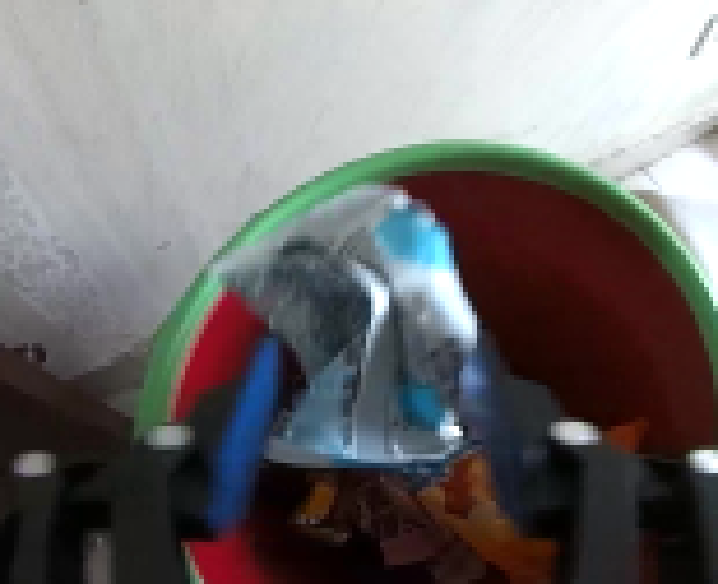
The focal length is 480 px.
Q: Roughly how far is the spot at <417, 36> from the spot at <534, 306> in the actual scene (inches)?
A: 8.8
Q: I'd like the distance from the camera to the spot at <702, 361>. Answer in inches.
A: 6.7
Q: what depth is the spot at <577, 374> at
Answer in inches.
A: 10.1
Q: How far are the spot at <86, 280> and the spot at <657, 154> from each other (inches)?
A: 39.5
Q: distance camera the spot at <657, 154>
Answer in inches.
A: 32.1
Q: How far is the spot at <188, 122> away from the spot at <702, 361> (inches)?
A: 13.4
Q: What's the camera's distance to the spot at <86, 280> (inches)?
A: 15.8
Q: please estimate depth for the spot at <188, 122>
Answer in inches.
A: 12.1
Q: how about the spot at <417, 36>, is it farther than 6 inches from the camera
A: yep
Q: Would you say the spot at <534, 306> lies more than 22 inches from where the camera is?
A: nope
